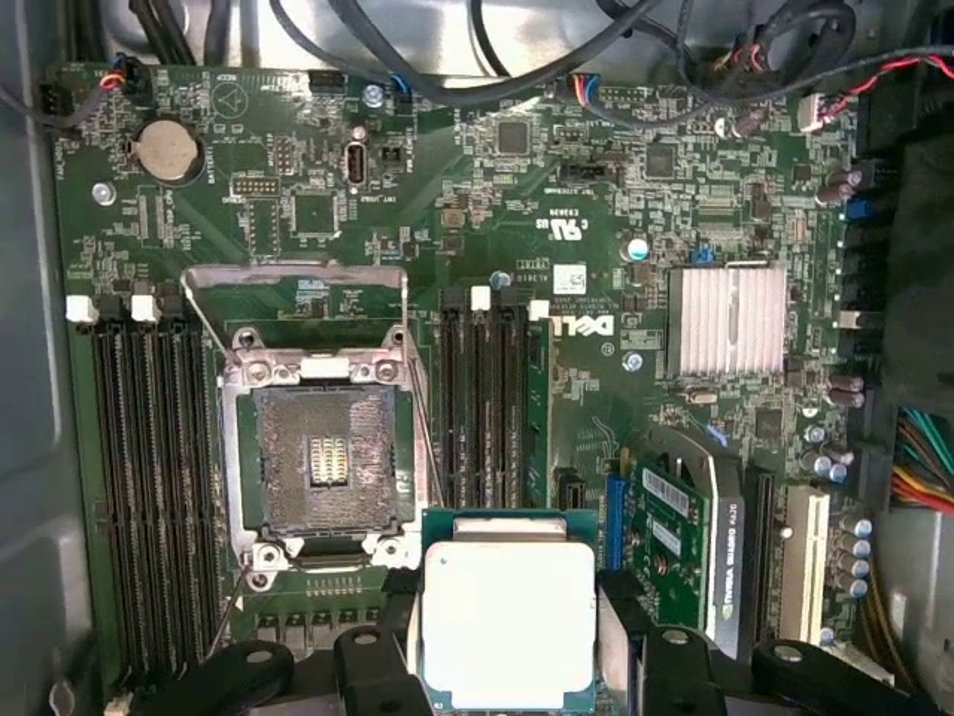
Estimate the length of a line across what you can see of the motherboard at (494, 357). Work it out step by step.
Physical size ≈ 30.2 cm
Edge pixels: (74, 383), (836, 337)
Size in pixels = √((836 − 74)² + (383 − 337)²) = 763 px
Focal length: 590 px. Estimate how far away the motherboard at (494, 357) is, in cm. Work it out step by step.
Distance = focal length × physical size ÷ size in pixels = 590 × 30.2 ÷ 763 = 23.4 cm
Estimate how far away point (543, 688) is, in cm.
14.3
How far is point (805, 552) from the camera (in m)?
0.244
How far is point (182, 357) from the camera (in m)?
0.215
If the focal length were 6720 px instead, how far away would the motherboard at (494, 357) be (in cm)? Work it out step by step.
Distance = focal length × physical size ÷ size in pixels = 6720 × 30.2 ÷ 763 = 266.0 cm
